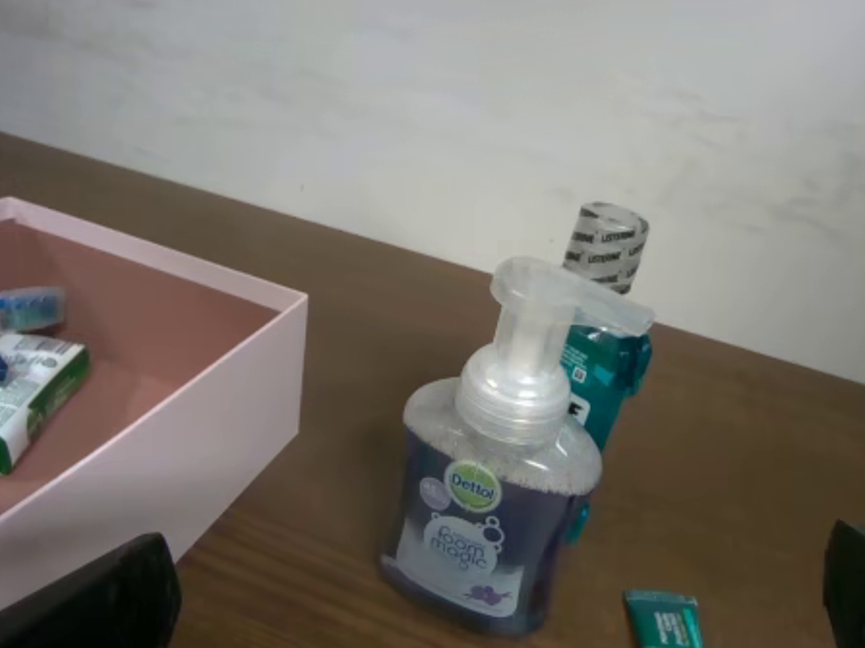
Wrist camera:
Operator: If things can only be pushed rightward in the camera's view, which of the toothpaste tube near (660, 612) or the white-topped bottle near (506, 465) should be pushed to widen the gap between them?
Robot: The toothpaste tube.
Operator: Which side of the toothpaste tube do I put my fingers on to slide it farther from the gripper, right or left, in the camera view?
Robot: Left.
